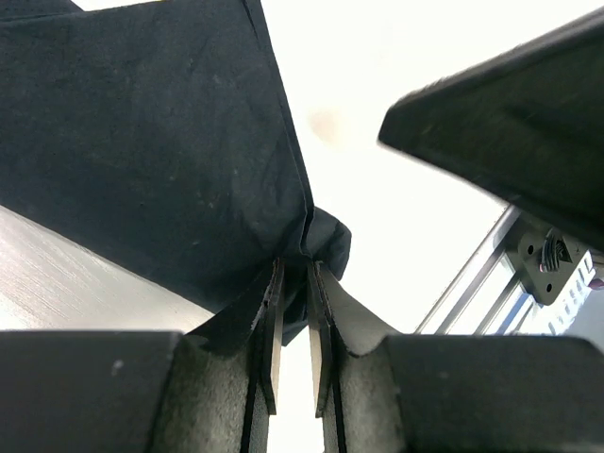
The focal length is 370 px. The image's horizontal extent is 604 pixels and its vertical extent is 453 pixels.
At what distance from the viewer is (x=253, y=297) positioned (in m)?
0.107

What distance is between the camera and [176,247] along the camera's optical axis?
0.445ft

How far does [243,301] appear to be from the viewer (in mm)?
105

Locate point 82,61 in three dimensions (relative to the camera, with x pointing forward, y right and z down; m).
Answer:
(0.115, -0.069, -0.052)

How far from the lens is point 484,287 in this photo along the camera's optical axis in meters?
0.237

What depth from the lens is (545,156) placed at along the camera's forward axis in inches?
3.86

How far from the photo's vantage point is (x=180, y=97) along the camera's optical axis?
12.9 centimetres

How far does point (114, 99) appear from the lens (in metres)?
0.120

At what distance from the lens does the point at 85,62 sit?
0.377ft

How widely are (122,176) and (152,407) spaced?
11.0cm

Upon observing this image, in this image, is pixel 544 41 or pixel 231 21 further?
pixel 231 21

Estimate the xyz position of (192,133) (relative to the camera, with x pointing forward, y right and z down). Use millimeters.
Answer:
(132, -40, -34)

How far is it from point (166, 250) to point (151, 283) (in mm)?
16

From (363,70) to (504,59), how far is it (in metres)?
0.083

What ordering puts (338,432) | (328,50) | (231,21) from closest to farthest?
(338,432)
(231,21)
(328,50)

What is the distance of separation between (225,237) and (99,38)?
0.252 ft

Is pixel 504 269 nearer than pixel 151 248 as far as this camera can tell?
No

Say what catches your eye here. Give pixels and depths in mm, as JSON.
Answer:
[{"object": "paper napkin", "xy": [141, 141], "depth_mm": 125}]
